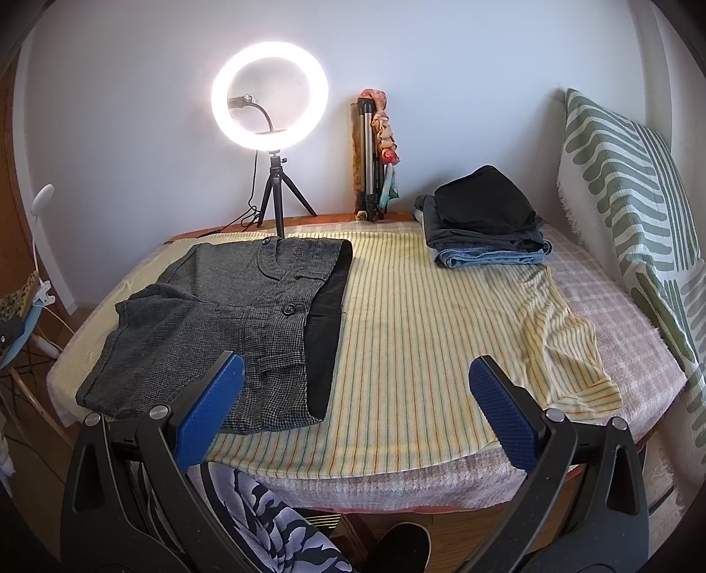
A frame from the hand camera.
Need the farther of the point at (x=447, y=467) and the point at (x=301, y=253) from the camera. point at (x=301, y=253)
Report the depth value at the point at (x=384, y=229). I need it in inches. 24.2
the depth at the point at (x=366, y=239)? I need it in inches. 22.6
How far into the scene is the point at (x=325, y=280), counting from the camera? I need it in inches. 16.6
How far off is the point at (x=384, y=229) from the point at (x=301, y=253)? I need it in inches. 8.7
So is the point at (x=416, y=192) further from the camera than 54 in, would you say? no
